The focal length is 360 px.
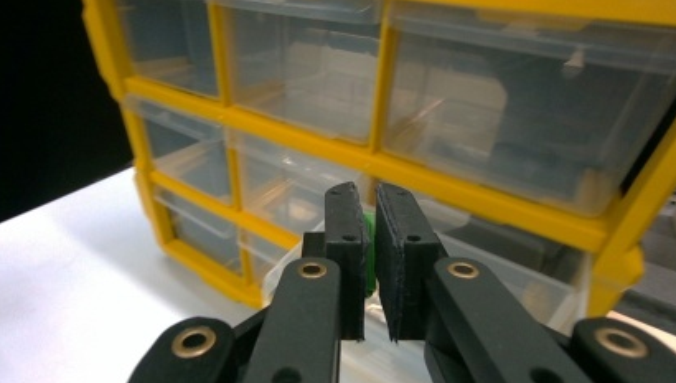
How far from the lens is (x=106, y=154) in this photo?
65.1cm

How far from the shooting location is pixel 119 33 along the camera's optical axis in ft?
0.955

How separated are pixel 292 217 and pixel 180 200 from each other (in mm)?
139

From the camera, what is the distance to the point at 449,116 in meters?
0.177

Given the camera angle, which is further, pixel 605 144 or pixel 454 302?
pixel 605 144

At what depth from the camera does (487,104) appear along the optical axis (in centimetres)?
16.5

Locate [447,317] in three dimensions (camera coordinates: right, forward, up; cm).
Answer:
(2.0, 6.5, -2.3)

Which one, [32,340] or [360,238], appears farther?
[32,340]

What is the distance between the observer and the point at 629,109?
13.8 cm

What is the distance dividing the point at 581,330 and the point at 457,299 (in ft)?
0.064

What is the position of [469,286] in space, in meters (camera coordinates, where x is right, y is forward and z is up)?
(0.024, 0.067, -0.018)

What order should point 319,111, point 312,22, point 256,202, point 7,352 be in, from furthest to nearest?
point 7,352 > point 256,202 > point 319,111 > point 312,22

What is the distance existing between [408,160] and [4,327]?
0.414 metres

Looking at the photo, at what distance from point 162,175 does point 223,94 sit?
0.484 ft

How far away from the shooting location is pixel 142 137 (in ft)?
1.112

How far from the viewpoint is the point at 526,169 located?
0.168 metres

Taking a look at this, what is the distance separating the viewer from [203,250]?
395mm

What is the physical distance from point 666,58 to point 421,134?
0.316 feet

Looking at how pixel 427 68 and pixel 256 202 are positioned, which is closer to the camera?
pixel 427 68

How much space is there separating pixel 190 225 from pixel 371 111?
0.274 meters

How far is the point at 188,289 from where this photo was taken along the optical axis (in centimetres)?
38.8

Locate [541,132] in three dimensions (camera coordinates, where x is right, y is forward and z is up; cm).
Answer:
(9.0, 15.8, 2.6)

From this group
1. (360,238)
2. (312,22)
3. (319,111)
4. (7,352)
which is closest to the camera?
(360,238)
